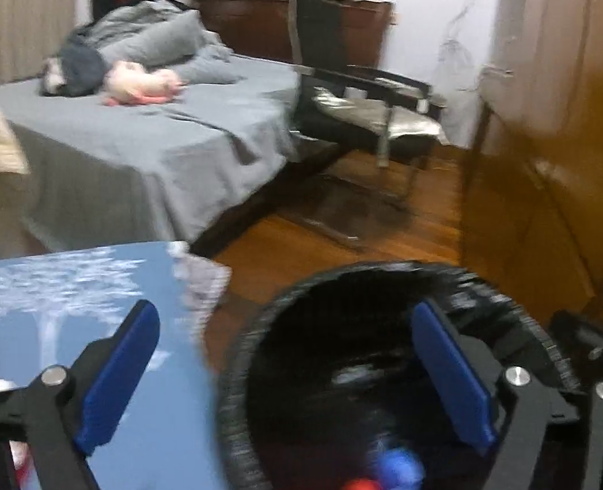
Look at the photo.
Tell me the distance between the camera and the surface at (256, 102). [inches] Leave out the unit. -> 50.8
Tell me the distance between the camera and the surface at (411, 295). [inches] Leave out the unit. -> 15.7
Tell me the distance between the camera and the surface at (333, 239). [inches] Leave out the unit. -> 55.8
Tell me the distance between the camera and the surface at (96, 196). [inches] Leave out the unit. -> 33.6
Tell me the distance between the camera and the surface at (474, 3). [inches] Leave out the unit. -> 72.7
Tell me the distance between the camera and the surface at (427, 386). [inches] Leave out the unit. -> 15.4
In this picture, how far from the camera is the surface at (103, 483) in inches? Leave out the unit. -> 7.0
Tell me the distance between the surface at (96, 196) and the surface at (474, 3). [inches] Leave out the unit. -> 101.5
